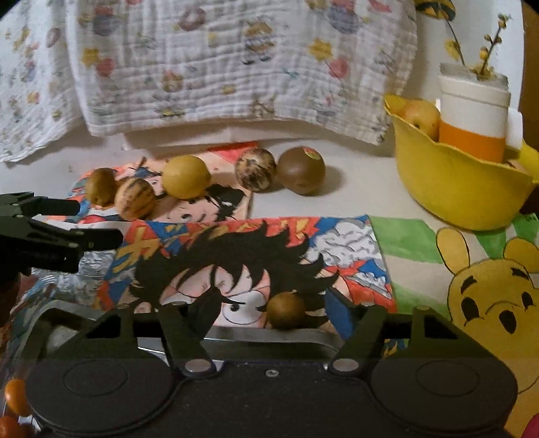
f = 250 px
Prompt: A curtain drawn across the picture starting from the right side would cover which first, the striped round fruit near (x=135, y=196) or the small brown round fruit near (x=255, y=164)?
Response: The small brown round fruit.

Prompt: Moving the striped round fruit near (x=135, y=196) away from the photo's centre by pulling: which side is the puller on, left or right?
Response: Left.

